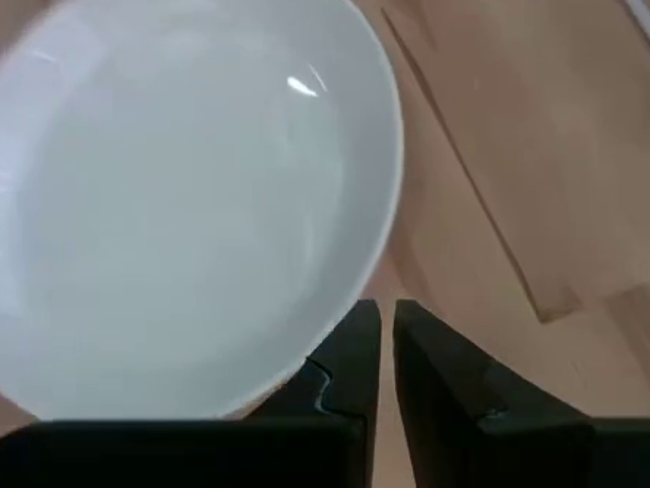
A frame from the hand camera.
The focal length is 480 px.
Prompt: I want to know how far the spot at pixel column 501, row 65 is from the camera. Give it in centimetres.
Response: It's roughly 20.9 centimetres from the lens.

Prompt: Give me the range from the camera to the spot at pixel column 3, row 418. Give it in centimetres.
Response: The camera is 24.0 centimetres from the spot at pixel column 3, row 418.

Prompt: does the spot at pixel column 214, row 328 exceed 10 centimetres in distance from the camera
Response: yes

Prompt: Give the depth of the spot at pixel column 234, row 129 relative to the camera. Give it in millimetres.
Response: About 237 millimetres from the camera.

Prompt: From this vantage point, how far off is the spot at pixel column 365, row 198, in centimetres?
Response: Approximately 19.5 centimetres.

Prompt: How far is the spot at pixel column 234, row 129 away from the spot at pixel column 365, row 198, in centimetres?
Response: Around 8.3 centimetres, point to point.

